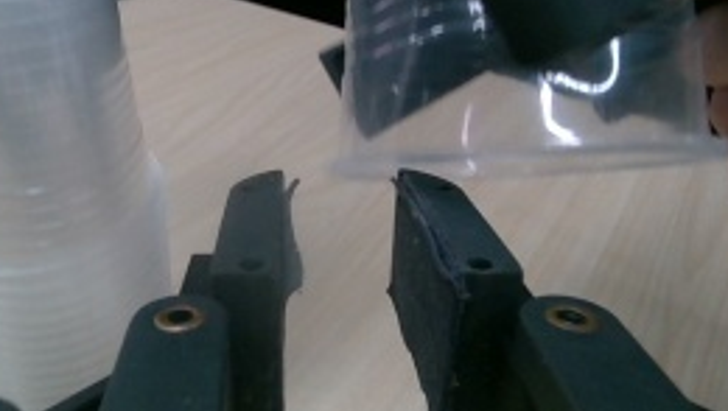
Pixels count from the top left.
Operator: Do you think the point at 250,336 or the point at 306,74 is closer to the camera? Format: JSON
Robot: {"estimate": "point at 250,336"}
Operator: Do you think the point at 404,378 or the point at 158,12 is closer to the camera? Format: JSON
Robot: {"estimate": "point at 404,378"}
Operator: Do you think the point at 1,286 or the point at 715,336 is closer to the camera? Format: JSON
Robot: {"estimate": "point at 1,286"}
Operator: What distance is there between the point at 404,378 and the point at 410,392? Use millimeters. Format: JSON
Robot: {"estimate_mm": 6}
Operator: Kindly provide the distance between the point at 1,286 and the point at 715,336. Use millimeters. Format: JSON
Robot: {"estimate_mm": 289}
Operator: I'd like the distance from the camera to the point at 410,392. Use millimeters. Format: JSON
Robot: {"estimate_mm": 241}
